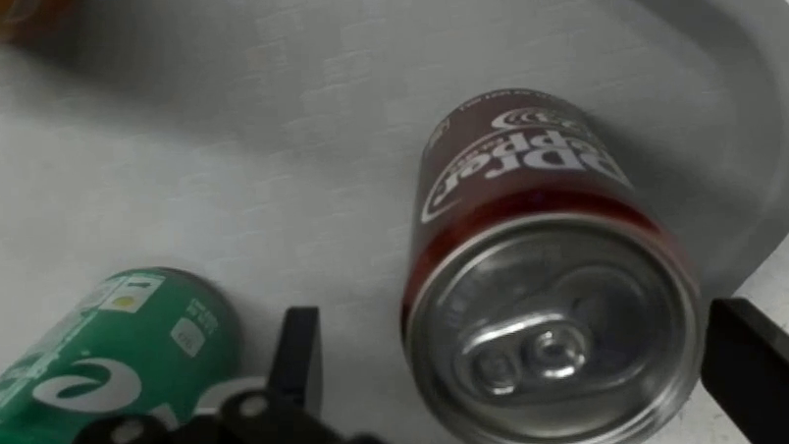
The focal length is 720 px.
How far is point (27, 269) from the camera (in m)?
0.256
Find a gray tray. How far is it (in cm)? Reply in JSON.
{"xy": [190, 137], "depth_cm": 23.2}
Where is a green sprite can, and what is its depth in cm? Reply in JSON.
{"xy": [138, 355], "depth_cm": 20.1}
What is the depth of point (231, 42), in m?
0.219
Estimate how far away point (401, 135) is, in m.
0.226
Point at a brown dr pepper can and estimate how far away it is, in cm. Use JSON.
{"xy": [552, 310], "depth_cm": 12.8}
